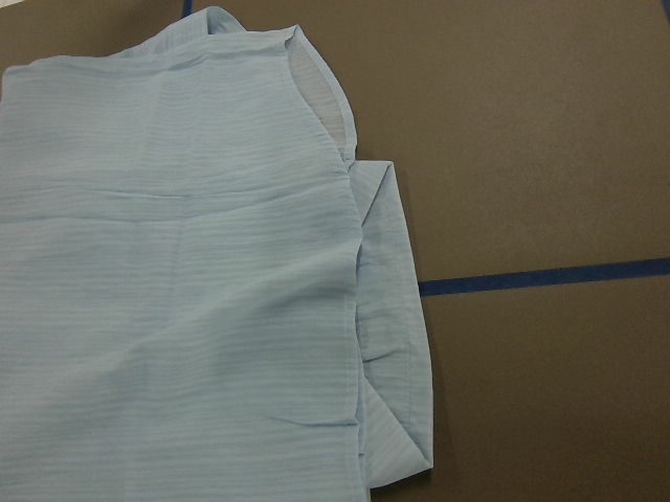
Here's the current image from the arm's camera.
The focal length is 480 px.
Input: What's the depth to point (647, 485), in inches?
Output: Approximately 9.5 in
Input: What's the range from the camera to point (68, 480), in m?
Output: Approximately 0.323 m
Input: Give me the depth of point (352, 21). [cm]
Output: Approximately 41.6 cm
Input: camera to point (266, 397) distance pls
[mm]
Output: Approximately 308 mm
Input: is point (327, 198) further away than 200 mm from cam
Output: Yes
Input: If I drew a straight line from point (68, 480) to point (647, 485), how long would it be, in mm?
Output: Approximately 347 mm
